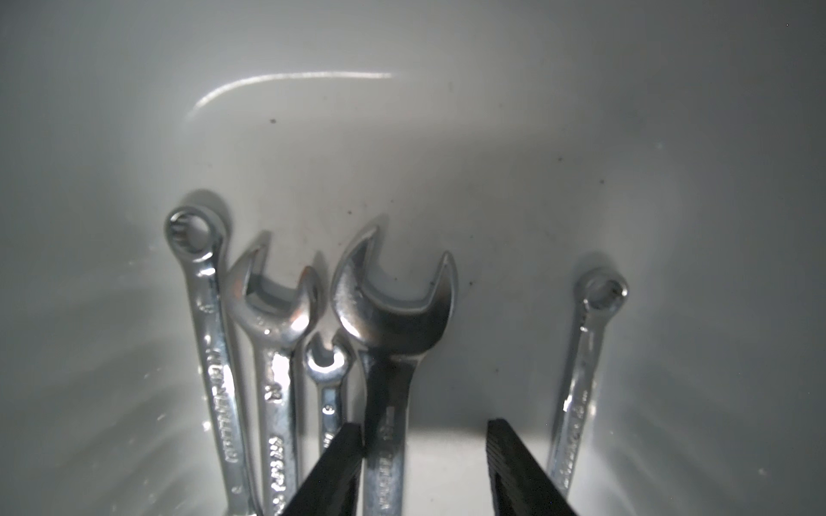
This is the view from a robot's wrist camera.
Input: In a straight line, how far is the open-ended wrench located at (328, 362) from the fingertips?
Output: It measures 1.4 inches.
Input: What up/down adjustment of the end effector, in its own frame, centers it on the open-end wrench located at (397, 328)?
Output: The gripper should go 1.3 inches up.
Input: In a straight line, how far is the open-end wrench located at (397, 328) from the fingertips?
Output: It measures 1.3 inches.
